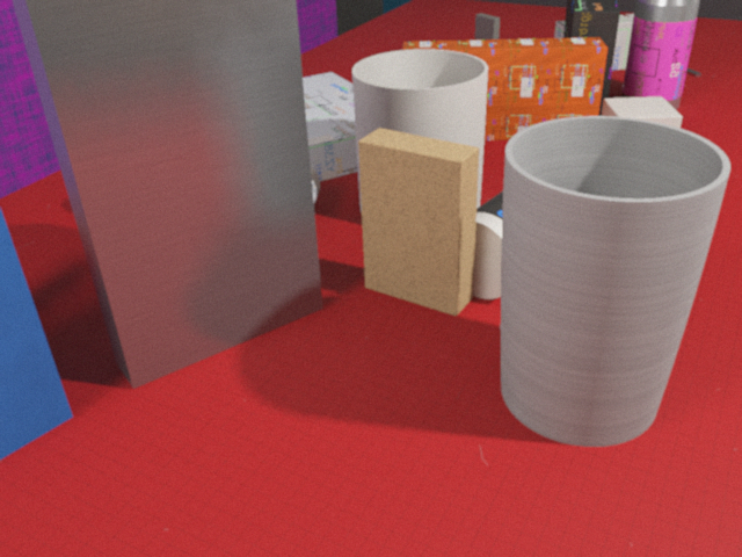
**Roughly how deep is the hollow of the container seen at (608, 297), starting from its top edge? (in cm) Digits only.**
15.7

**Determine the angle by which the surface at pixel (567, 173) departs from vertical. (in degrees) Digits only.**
2

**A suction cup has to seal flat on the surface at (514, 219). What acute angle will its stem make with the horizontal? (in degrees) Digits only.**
2

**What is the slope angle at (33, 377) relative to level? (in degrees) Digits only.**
90

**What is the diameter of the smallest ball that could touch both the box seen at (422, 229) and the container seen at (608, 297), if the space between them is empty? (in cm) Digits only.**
5.4

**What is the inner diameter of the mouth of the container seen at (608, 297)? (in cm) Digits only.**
10.2

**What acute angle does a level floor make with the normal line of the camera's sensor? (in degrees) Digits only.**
33

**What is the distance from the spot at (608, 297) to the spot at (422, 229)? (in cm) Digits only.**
17.6

